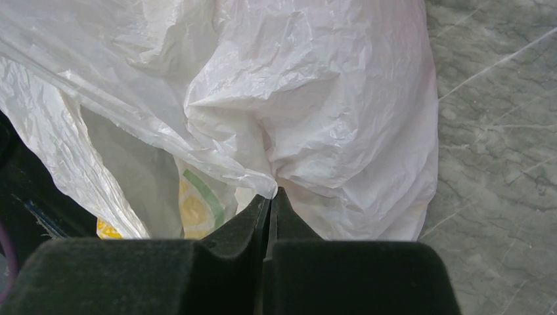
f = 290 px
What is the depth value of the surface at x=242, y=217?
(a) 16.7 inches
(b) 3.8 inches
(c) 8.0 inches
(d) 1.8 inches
b
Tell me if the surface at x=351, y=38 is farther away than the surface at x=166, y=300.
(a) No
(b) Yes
b
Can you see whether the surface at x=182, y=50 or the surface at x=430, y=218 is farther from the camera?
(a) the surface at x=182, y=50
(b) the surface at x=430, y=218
b
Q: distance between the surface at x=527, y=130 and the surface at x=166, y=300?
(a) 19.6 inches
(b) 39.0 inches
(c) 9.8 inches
c
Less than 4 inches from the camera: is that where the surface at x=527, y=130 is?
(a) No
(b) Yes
a
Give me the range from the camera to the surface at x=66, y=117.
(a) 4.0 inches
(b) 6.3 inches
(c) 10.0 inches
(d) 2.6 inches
b
